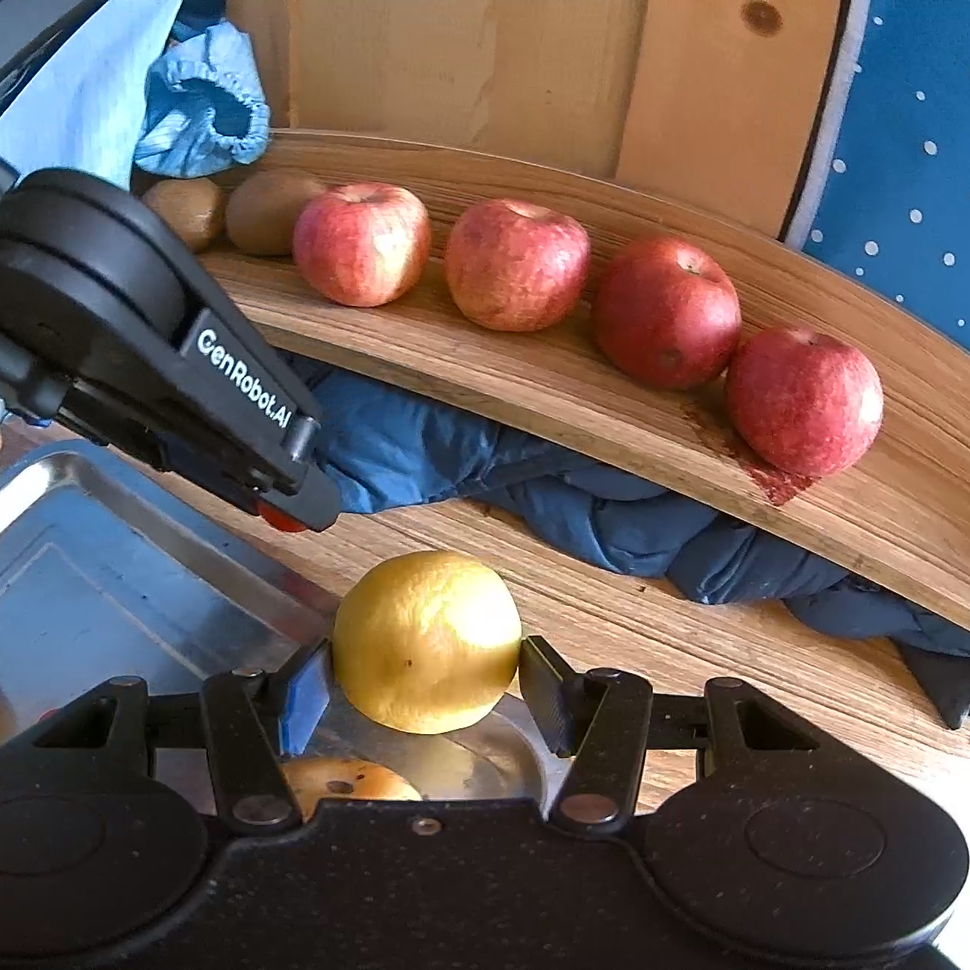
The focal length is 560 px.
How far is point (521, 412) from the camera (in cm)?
21.4
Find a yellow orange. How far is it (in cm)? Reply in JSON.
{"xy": [428, 642], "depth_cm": 12.3}
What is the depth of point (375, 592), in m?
0.129
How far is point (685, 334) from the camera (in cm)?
19.2
